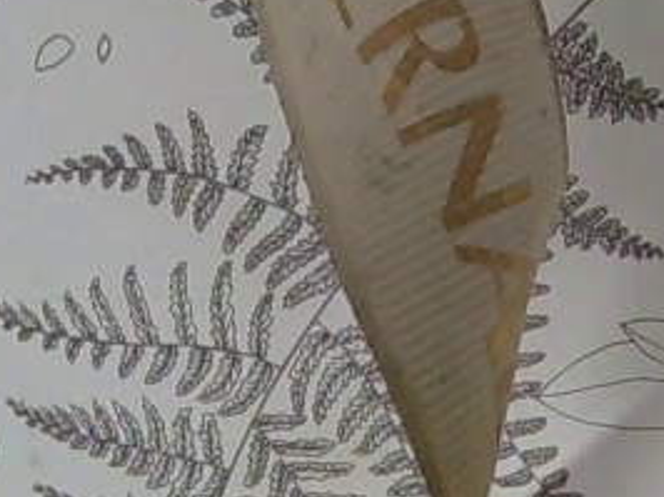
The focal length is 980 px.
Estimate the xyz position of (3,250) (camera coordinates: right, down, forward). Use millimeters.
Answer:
(-54, 0, 169)

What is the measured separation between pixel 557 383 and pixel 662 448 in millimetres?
17

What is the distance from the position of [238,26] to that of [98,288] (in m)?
0.05

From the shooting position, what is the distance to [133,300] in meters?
0.16

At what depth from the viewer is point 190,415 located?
16.6cm

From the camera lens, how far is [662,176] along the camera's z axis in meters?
0.12

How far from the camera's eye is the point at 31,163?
158 mm

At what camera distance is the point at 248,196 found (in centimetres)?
14.3

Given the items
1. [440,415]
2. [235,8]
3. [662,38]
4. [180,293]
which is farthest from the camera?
[180,293]

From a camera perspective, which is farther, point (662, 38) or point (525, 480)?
point (525, 480)

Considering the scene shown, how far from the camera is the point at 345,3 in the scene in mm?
81

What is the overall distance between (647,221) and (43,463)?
12.1cm

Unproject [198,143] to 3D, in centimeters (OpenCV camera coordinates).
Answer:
(-1.9, -1.5, 14.3)

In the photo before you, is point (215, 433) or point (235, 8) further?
point (215, 433)

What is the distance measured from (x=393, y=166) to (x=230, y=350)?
0.287ft

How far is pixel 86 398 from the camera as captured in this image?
6.87 inches

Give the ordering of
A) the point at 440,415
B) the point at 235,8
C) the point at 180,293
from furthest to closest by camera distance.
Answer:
the point at 180,293
the point at 235,8
the point at 440,415

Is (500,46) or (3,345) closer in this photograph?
(500,46)

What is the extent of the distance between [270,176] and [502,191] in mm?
69

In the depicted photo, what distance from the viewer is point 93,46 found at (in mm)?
144

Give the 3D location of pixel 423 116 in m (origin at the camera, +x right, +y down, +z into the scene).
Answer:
(0.007, -0.010, 0.075)

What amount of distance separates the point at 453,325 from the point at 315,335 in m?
0.08

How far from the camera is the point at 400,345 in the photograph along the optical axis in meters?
0.07
